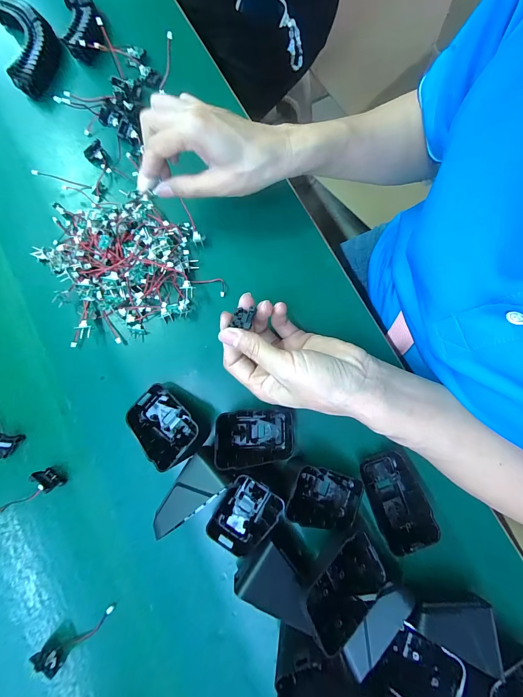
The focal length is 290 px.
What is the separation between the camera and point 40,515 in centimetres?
30.4

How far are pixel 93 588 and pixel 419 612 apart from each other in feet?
0.89

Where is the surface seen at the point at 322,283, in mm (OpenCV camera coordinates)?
(68, -74, 297)

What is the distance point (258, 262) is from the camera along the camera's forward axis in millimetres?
302

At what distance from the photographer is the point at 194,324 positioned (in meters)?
0.31

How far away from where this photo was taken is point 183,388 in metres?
0.30

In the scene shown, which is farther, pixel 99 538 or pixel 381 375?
pixel 99 538

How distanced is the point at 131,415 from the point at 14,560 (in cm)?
16.3

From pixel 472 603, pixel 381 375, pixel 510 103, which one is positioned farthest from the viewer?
pixel 472 603

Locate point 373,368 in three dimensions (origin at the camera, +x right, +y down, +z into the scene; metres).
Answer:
(0.090, 0.012, 0.223)

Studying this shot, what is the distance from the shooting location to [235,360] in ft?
0.84

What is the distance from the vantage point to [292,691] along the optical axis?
0.25m

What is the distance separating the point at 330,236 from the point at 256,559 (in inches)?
37.12

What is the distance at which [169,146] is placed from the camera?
0.22 m

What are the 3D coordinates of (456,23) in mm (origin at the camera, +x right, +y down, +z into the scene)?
(485, -814, 582)

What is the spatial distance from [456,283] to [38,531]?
40.8 cm

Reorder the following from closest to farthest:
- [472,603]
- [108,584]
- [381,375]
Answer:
[381,375]
[472,603]
[108,584]

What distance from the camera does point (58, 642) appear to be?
0.30 m

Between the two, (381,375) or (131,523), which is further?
(131,523)

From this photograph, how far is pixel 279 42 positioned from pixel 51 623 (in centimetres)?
85.0

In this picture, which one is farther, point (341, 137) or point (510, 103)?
point (341, 137)

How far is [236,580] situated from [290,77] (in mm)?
822

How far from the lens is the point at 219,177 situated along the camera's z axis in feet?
0.77
